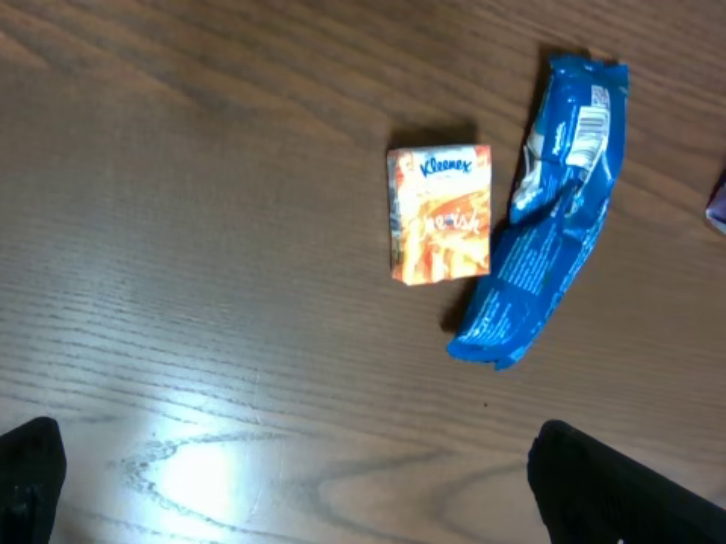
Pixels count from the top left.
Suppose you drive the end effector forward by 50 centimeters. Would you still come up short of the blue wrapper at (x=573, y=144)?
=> No.
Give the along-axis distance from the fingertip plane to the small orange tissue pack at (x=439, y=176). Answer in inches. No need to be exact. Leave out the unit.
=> 7
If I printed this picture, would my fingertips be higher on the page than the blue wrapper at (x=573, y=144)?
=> No.
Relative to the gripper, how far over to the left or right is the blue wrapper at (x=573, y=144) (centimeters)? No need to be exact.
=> 16 to the right
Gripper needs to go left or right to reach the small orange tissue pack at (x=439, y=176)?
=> right
